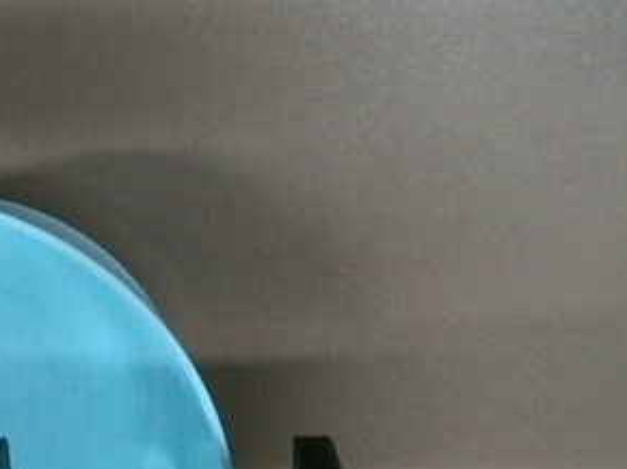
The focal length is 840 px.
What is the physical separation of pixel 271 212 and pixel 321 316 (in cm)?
2.7

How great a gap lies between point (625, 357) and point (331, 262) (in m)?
0.071

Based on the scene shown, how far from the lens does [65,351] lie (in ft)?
0.614

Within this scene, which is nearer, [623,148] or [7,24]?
[7,24]

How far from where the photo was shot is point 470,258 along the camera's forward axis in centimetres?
19.2

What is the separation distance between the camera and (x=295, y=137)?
7.08 inches

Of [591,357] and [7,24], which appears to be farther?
[591,357]

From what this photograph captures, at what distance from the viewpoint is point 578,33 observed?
0.593ft

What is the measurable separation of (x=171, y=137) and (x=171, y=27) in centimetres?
2.3

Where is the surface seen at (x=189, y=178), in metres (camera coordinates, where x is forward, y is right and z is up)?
(0.180, -0.027, 0.012)

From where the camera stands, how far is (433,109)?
7.15 inches

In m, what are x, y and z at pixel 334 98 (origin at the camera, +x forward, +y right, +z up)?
(0.178, 0.004, 0.029)

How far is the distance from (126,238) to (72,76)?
0.123ft

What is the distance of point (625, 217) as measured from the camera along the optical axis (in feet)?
0.634

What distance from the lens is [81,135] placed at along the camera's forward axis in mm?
175

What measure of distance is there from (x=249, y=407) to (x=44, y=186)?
0.069 meters

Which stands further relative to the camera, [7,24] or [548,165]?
[548,165]

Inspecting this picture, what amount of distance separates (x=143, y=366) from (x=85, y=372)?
1.4 cm

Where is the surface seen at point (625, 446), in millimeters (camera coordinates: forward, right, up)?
(209, 72, -49)

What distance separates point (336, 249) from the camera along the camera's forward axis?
188 millimetres

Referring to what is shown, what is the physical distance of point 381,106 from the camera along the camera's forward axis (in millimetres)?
180
